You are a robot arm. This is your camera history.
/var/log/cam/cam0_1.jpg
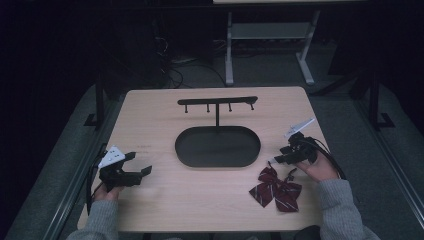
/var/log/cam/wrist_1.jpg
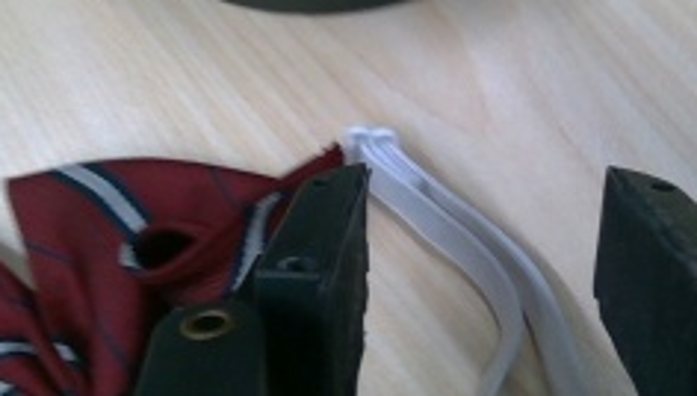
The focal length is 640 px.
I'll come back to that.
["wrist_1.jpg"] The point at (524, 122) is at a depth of 140 millimetres.
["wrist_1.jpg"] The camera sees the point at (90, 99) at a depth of 163 millimetres.
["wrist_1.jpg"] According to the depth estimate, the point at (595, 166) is 134 millimetres from the camera.
